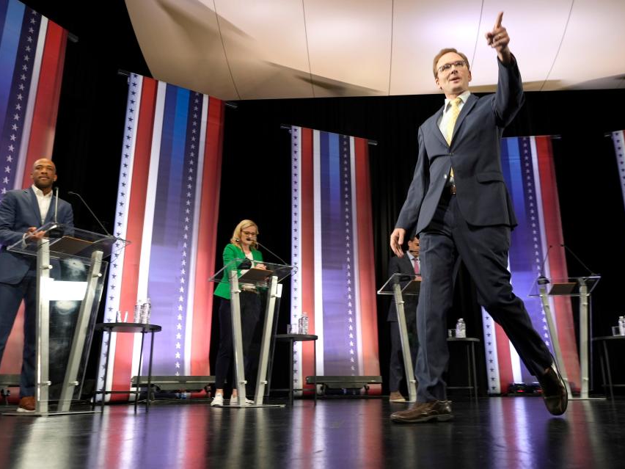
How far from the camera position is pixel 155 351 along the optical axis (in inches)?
181

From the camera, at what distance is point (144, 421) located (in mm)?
2089

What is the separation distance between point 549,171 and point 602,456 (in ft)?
18.7

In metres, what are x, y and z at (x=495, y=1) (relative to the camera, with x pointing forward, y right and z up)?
(4.94, 1.68, 2.14)

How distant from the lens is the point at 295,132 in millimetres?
5996

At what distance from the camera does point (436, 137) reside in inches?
82.3

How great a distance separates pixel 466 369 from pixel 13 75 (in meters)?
4.95

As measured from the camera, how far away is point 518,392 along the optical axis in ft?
17.4

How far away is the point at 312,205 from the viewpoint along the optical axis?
19.1 ft

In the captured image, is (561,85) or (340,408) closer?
(340,408)

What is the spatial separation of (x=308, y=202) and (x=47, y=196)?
3.02 m

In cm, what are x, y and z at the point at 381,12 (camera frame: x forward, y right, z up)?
(510, 65, 210)

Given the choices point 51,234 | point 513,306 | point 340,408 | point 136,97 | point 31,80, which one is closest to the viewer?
point 513,306

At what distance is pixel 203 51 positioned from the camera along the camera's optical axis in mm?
5304

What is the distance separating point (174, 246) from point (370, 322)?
212cm

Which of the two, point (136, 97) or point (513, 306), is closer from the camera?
point (513, 306)

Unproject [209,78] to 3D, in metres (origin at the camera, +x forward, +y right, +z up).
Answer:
(5.53, -1.04, 1.58)

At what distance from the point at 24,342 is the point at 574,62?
18.1ft

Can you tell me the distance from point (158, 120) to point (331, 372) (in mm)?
2944

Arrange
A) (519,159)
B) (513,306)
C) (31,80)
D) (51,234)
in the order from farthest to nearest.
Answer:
(519,159) → (31,80) → (51,234) → (513,306)

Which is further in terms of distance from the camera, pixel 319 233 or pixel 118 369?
pixel 319 233

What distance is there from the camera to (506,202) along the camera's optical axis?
1.93 m

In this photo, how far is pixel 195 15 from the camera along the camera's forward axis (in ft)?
16.5
